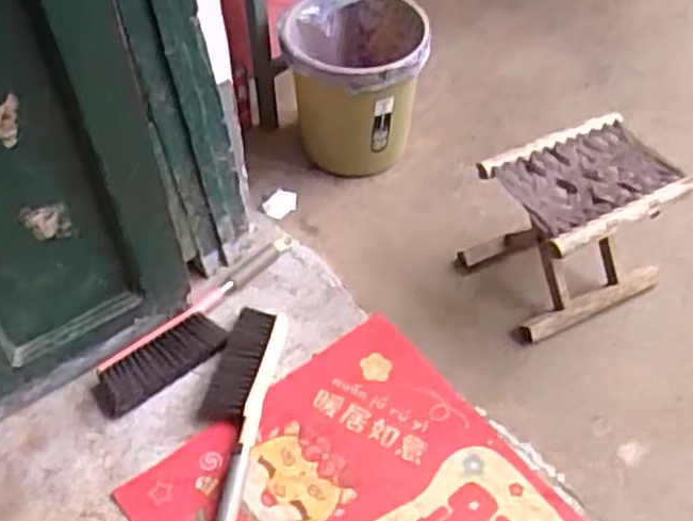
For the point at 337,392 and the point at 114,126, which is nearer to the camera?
the point at 114,126

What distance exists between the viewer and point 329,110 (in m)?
1.451

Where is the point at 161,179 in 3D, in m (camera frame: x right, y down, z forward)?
(-0.265, -0.116, 1.182)

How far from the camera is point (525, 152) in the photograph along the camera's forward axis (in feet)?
4.243

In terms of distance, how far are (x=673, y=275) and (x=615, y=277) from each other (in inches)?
4.11

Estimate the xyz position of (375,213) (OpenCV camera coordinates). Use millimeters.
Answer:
(53, -87, 1518)

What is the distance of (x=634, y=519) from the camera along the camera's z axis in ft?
3.757

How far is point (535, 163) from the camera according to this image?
1.289 meters

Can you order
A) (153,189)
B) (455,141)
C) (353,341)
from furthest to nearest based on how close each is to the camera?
(455,141) > (353,341) > (153,189)

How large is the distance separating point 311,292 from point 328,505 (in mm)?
377

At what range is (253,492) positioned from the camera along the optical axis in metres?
1.183

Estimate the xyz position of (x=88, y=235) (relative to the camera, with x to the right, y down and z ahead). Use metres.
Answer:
(-0.360, -0.034, 1.155)

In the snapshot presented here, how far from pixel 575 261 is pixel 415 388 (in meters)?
0.356

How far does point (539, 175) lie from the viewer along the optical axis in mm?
1281

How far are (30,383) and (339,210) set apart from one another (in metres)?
0.607

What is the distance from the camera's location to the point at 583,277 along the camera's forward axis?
4.510 ft

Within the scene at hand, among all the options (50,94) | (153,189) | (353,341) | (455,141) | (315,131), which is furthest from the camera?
(455,141)

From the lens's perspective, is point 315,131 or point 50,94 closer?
point 50,94

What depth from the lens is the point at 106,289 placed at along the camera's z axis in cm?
125.2

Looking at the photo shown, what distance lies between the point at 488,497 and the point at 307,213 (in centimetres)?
62.8

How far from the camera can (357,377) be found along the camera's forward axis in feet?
4.247

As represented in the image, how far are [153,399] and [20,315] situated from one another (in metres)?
0.236

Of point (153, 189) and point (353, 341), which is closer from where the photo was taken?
point (153, 189)
